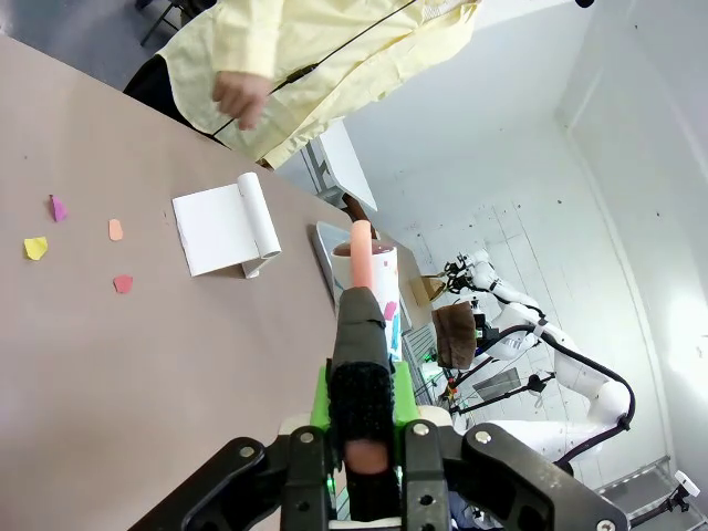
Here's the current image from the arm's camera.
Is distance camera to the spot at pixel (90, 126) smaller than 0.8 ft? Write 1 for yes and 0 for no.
0
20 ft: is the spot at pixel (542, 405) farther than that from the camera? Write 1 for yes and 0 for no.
0
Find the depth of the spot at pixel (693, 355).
The camera is 7.7 ft from the spot at pixel (693, 355).
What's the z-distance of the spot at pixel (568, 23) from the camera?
Approximately 7.2 ft.
